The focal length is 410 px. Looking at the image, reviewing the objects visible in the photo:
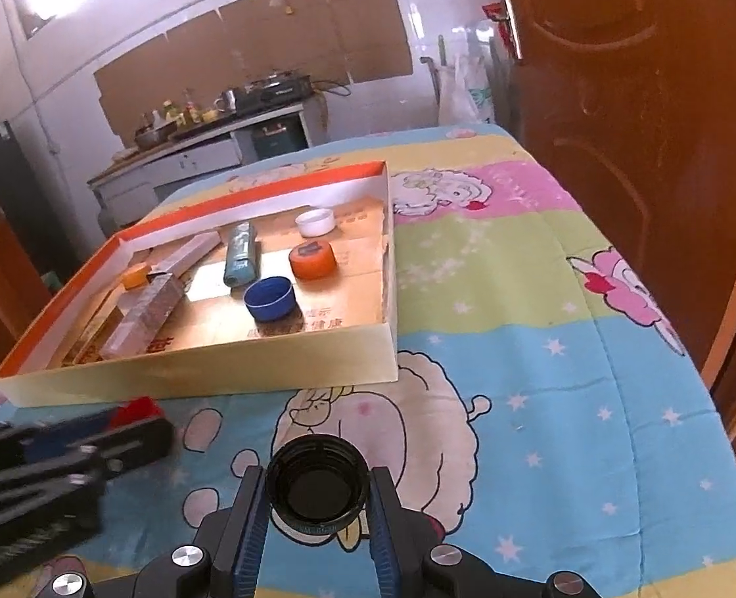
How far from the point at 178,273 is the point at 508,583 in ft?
1.015

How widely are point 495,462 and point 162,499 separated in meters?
0.139

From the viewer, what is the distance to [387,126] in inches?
80.38

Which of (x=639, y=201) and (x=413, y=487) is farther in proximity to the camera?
(x=639, y=201)

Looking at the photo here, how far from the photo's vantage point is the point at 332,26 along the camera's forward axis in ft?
5.836

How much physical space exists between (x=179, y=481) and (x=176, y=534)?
27mm

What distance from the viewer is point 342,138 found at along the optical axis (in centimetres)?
207.7

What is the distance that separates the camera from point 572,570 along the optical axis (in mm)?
96

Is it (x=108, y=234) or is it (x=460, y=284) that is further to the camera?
(x=108, y=234)

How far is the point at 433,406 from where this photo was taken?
0.538ft

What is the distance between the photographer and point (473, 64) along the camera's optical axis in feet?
4.164

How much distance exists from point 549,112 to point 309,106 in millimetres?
1151

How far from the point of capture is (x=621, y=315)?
18.6 cm

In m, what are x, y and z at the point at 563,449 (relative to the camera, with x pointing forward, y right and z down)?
(0.135, 0.077, 0.054)

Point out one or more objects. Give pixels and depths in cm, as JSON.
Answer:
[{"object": "black cap", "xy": [317, 493], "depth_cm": 10.6}]

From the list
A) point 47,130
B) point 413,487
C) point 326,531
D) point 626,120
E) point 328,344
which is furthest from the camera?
point 47,130

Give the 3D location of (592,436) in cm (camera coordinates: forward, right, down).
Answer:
(13.6, 9.0, 4.9)

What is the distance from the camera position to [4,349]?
0.305 metres
